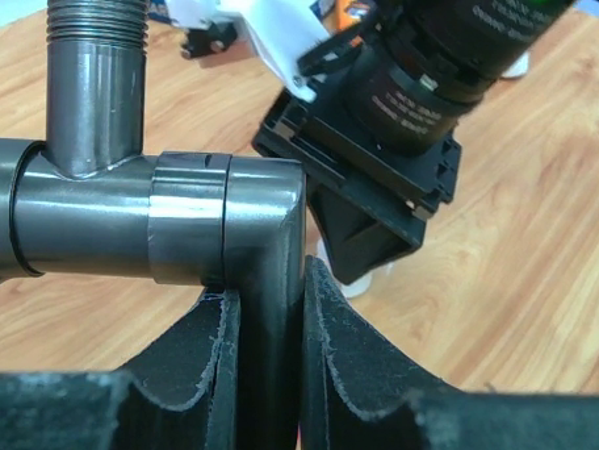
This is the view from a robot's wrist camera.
Could you estimate how far point [163, 351] is from the camera in m? Reply in plain English. Answer: The estimated depth of point [163, 351] from the camera is 0.086 m.
From the viewpoint of this shot, is point [477, 55] under 0.5 m away? Answer yes or no. Answer: Yes
the depth at point [556, 61] in m? Reply in plain English. Answer: In this image, the depth of point [556, 61] is roughly 0.571 m.
Which is the more faraway one, point [197, 17] or point [109, 49]? Reply in plain English. Answer: Depth comparison of point [197, 17] and point [109, 49]: the farther is point [197, 17].
the depth at point [197, 49] in m? Reply in plain English. Answer: In this image, the depth of point [197, 49] is roughly 0.278 m.
Distance of point [197, 49] relative to point [477, 55] in m? Reply in plain English. Answer: From point [477, 55] to point [197, 49] it is 0.134 m.
What distance is point [25, 363] from the camera at in m? Reply in plain English. Answer: The estimated depth of point [25, 363] from the camera is 0.339 m.
